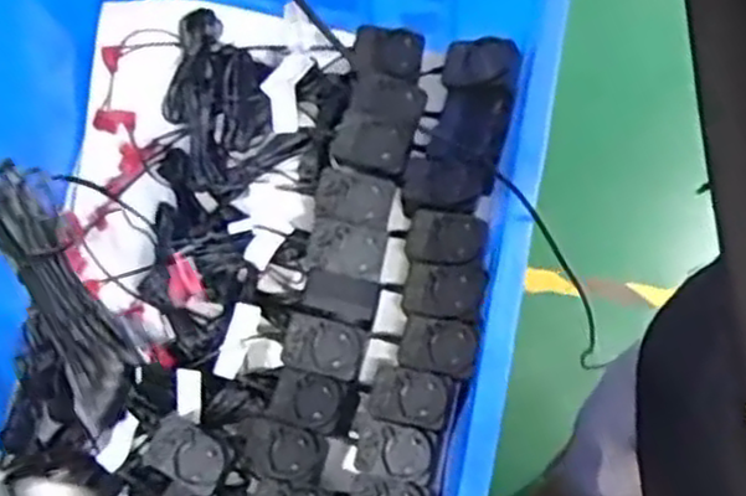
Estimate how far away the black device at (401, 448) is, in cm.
62.4
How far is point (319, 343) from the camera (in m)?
0.615
